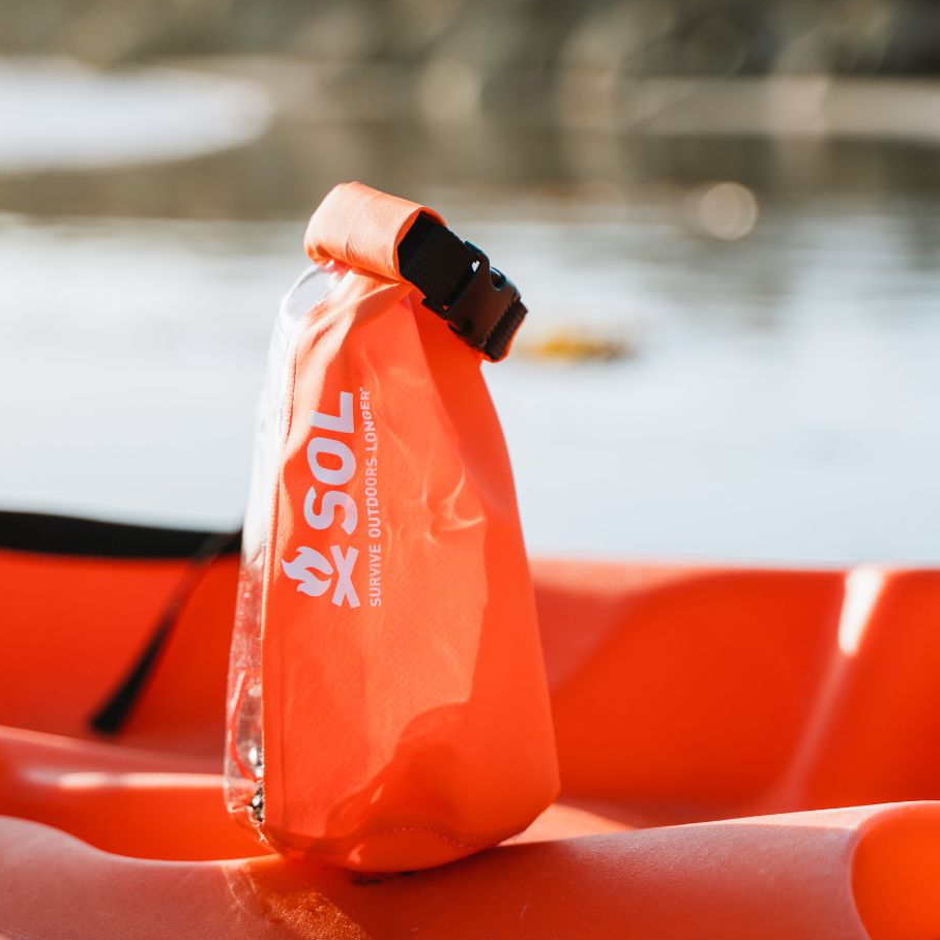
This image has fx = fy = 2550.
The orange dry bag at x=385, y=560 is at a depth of 83.3 cm.
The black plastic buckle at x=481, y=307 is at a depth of 83.7 cm.
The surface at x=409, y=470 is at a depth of 83.0 cm.
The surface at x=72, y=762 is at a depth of 107.9 cm.
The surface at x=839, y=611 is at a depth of 110.1 cm.
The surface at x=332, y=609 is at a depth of 83.3 cm.
